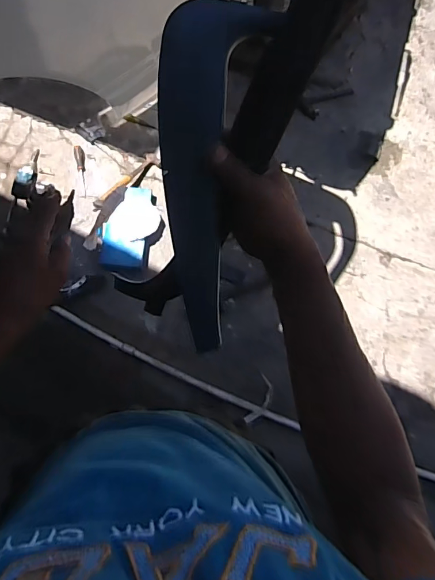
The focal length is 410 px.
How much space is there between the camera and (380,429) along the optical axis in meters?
0.415

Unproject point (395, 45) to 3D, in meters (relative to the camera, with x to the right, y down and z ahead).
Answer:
(0.863, -1.179, 1.775)

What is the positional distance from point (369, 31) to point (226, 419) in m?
1.791

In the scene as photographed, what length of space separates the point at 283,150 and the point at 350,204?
33.8cm

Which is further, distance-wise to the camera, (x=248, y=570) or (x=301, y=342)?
(x=301, y=342)

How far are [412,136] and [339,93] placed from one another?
357 millimetres

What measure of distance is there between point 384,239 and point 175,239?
1.366 metres

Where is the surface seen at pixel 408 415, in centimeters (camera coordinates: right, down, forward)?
(57.8, 33.4, 148.7)

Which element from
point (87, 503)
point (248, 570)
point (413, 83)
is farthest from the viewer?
point (413, 83)

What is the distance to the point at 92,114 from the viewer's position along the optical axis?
1566 mm

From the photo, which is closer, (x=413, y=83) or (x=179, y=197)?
(x=179, y=197)

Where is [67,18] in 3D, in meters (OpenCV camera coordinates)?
(-0.515, -0.919, 1.157)

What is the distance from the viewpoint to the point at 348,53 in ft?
5.670

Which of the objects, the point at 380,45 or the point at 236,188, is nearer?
the point at 236,188

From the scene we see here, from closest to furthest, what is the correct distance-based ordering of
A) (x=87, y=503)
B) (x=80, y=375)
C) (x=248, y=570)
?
(x=248, y=570), (x=87, y=503), (x=80, y=375)

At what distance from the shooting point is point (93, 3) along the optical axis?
116.5 cm

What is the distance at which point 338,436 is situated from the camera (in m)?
0.427

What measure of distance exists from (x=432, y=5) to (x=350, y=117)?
0.887 meters

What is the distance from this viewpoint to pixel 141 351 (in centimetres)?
142.9

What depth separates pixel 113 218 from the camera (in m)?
1.414

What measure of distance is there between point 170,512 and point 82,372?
1.192 m

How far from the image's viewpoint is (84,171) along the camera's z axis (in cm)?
151.0

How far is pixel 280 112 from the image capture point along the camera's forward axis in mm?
346
